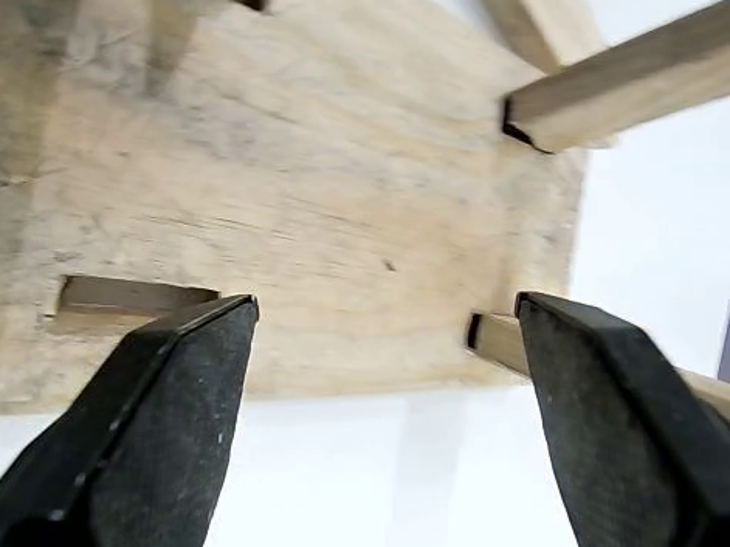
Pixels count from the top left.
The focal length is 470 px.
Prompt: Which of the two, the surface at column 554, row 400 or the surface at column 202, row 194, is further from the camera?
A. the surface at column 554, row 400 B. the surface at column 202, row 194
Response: B. the surface at column 202, row 194

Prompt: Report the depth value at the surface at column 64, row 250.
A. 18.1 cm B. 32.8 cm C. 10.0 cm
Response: C. 10.0 cm

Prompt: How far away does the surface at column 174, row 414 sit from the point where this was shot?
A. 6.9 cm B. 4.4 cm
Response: A. 6.9 cm

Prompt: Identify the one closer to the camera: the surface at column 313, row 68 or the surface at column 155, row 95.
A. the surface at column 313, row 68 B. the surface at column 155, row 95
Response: B. the surface at column 155, row 95

